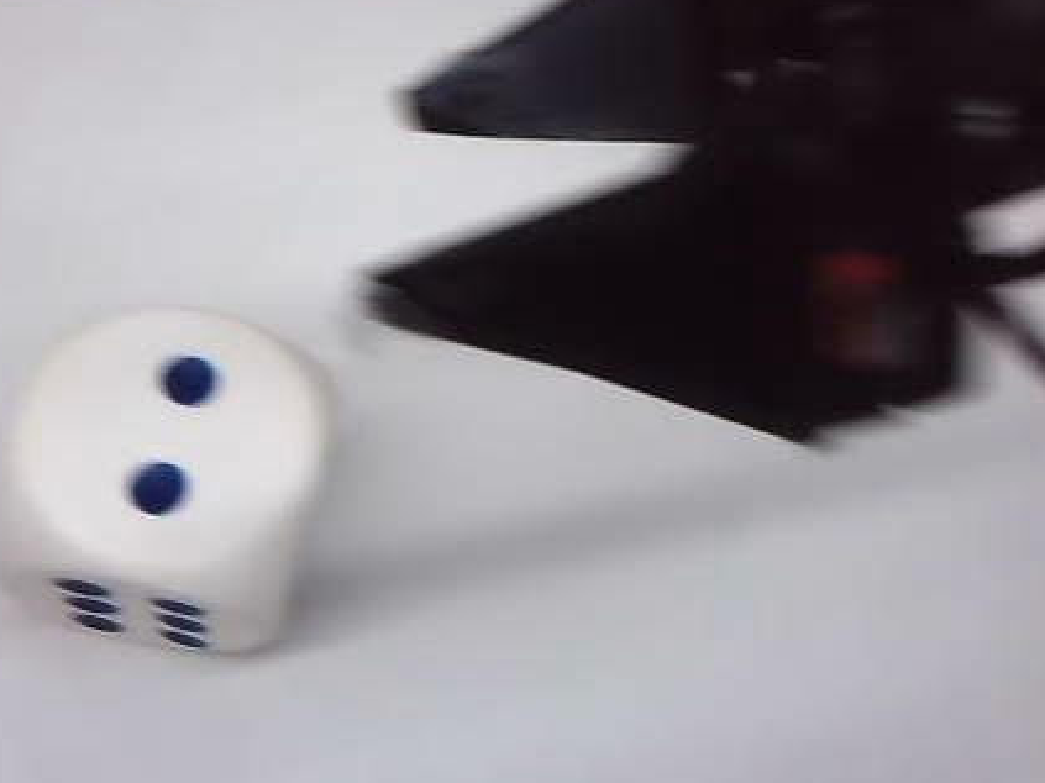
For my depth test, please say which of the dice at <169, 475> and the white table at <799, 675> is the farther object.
white table
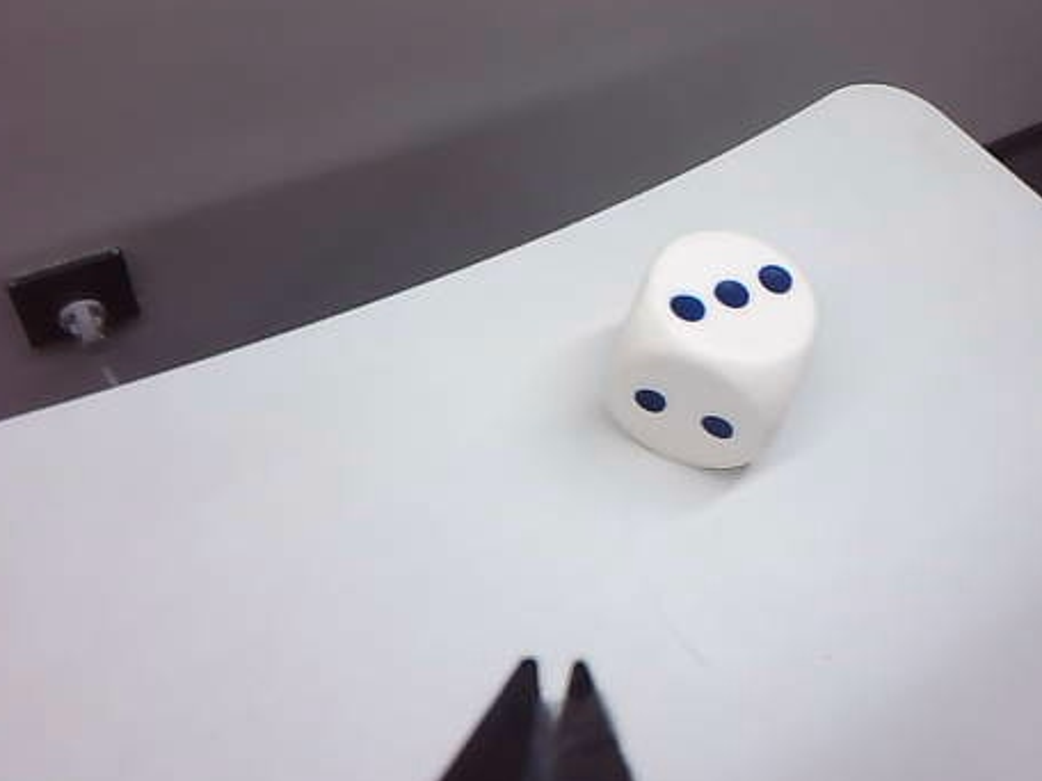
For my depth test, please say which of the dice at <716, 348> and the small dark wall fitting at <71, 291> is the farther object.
small dark wall fitting
